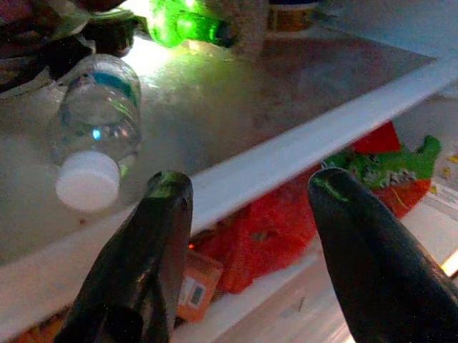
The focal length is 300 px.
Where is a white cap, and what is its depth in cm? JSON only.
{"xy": [88, 180], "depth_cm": 15.1}
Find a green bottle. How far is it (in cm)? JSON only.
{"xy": [174, 24], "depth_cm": 36.3}
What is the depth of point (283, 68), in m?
0.336
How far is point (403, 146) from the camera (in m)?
0.386
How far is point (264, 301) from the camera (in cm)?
35.7
